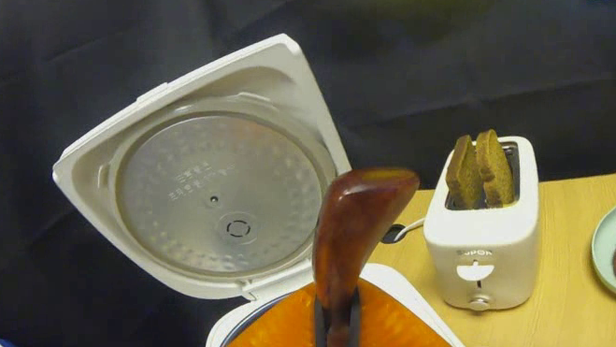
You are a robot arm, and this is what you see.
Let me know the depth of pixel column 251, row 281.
11.3 in
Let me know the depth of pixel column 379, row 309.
4.3 in
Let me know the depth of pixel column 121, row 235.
8.6 in
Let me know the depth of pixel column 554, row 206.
14.8 in
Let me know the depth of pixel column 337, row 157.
9.4 in
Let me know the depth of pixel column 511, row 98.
21.4 in
